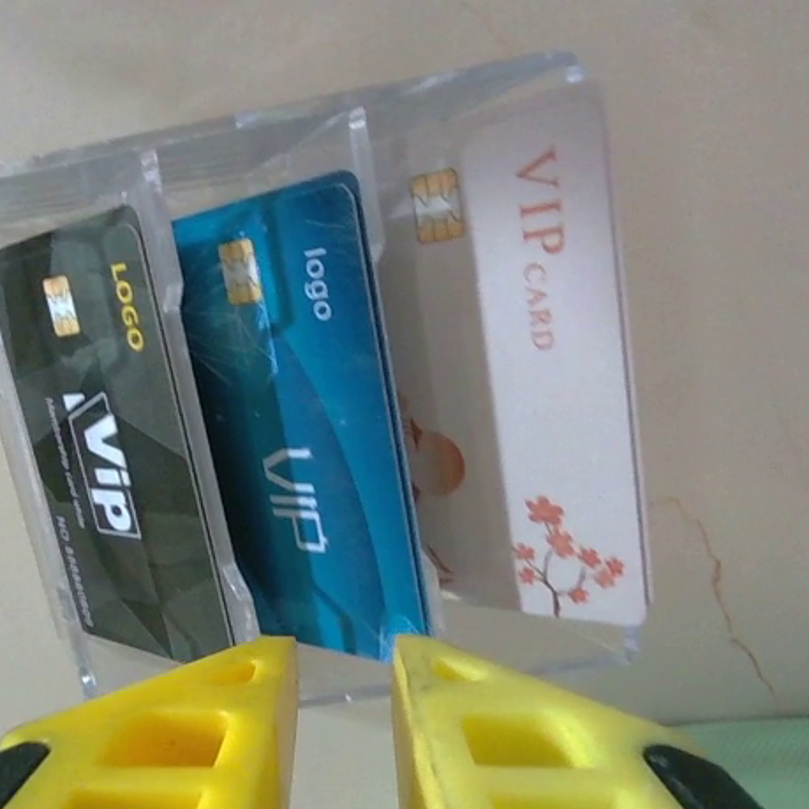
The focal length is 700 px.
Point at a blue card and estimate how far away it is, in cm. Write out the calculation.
Pixel: (305, 423)
Edge pixels: (260, 193), (339, 651)
Span in the image = √((339 − 260)² + (651 − 193)²) = 465 px
Real span ≈ 8.5 cm
Depth = focal length × real span / span in the image = 700 × 8.5 / 465 = 12.8 cm
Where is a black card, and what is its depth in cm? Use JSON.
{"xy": [104, 441], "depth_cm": 13.1}
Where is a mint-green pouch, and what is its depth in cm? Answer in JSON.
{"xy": [764, 749], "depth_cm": 19.5}
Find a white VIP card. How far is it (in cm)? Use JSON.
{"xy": [534, 353], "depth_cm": 11.3}
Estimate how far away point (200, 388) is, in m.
0.132
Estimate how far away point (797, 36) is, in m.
0.166
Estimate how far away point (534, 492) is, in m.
0.119
